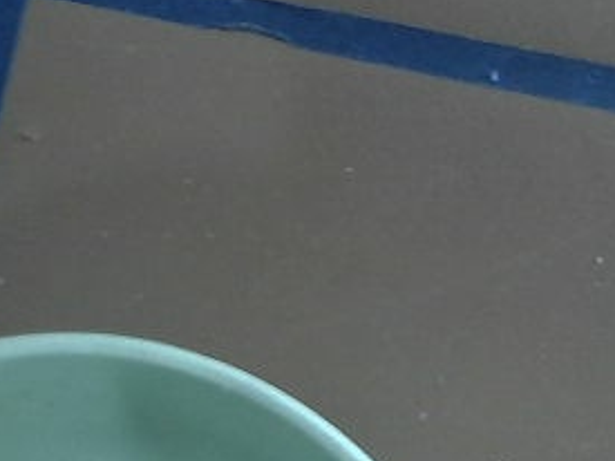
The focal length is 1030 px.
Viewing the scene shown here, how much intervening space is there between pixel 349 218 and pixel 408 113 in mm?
29

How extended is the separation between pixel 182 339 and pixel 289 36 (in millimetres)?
79

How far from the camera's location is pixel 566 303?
241mm

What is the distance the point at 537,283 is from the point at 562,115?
1.62 inches

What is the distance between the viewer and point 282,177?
10.13 inches

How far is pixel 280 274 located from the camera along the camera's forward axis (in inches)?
10.06

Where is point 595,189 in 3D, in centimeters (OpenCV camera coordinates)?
(6.9, -1.0, 24.2)

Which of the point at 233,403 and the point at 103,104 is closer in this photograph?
the point at 233,403

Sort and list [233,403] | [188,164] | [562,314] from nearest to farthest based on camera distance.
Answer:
1. [233,403]
2. [562,314]
3. [188,164]

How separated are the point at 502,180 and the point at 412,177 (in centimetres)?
2.2

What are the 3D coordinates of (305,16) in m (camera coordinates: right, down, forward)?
(0.000, -0.053, 0.259)

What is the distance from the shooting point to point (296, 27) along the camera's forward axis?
25.9 cm

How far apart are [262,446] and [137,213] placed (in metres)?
0.086

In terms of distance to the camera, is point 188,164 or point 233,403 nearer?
point 233,403

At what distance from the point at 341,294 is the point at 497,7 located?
8.0 cm

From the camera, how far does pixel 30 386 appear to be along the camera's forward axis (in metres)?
0.190

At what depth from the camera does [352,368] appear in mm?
250

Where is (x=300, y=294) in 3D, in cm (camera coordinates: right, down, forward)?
(-0.1, 1.6, 25.4)

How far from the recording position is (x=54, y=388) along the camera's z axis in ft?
0.628

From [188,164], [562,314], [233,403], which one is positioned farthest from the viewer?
[188,164]

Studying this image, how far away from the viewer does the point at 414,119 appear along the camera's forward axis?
25.2 centimetres

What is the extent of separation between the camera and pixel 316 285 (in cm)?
25.3

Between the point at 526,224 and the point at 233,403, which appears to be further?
the point at 526,224
